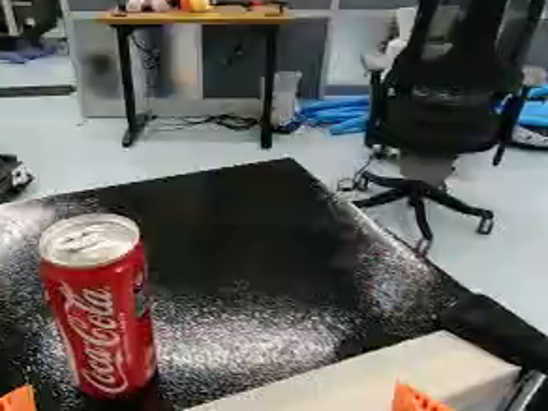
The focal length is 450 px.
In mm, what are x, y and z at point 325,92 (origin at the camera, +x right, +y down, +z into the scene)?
(331, -737, 3367)

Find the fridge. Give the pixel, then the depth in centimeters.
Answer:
[229, 252], 41.7 centimeters

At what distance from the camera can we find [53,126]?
10.182 ft

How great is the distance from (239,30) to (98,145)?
1145 mm

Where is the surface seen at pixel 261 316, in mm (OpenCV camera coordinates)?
(-9, 85, 340)

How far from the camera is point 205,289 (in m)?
0.365

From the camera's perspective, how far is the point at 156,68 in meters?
3.204

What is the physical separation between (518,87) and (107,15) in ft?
6.536

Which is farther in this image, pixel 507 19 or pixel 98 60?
pixel 98 60

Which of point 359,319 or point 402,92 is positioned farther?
point 402,92

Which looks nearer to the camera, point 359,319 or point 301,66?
point 359,319

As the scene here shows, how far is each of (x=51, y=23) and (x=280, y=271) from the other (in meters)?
6.081

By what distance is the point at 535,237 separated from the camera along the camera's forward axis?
213.9 centimetres

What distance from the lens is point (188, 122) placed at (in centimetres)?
327.2

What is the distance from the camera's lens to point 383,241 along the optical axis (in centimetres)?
45.0

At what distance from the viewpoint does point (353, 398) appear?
0.274m

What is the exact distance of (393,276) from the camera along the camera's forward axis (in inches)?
15.74

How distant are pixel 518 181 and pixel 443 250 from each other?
955 mm

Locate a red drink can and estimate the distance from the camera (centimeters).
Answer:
[94,314], 22.4 centimeters
